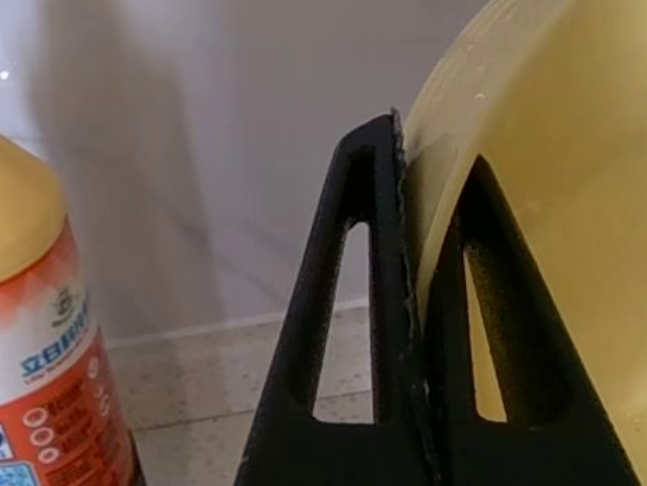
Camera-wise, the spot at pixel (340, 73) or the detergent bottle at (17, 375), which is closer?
the detergent bottle at (17, 375)
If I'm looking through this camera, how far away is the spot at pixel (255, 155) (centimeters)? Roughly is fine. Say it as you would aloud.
forty centimetres
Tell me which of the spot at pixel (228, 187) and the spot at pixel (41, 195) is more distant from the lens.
the spot at pixel (228, 187)
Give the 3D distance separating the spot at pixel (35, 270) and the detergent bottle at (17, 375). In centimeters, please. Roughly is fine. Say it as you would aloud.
three centimetres
